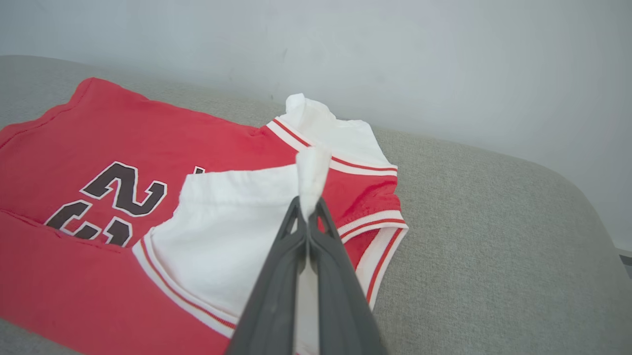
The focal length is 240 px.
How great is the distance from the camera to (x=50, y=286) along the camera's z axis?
0.164m

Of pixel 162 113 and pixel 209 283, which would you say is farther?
pixel 162 113

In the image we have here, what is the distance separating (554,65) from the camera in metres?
0.331

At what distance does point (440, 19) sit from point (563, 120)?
0.882 feet

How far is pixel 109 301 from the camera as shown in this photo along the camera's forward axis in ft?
0.525

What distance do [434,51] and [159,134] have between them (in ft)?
1.316

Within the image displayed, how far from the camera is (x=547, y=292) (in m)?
0.205

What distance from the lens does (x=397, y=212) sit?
0.691 feet

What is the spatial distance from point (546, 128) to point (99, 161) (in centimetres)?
64.6

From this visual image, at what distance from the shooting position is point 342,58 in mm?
411

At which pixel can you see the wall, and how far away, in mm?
[445, 64], 375 mm

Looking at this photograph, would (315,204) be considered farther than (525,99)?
No

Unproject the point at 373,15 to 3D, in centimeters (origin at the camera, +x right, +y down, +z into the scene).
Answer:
(8.3, -26.8, 35.2)

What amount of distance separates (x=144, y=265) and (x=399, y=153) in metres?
0.279

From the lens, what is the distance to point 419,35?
1.164 feet

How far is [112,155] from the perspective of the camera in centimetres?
25.2

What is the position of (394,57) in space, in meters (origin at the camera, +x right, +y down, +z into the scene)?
(0.125, -0.224, 0.387)

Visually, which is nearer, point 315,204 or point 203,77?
point 315,204
